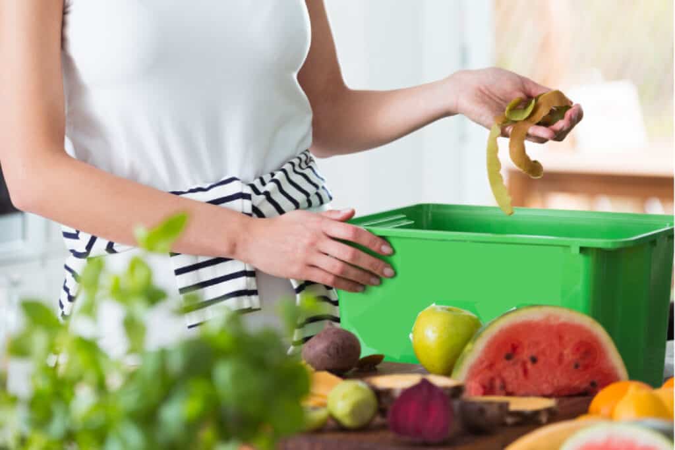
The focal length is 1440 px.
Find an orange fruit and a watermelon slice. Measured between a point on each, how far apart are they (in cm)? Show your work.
Orange fruit: pixel (612, 396), depth ≈ 142.5 cm
Watermelon slice: pixel (540, 355), depth ≈ 153.3 cm
Offset in the image plane ≈ 6.4 cm
Depth offset = 153.3 − 142.5 = 10.8 cm
Total distance = √(offset in the image plane² + depth offset²) = √(6.4² + 10.8²) = 12.6 cm
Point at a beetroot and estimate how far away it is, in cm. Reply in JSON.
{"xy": [422, 414], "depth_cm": 133.3}
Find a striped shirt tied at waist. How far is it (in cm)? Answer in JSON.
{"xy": [227, 272], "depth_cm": 185.3}
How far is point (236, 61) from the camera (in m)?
1.899
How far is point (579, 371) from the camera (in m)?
1.531
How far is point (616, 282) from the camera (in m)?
1.643
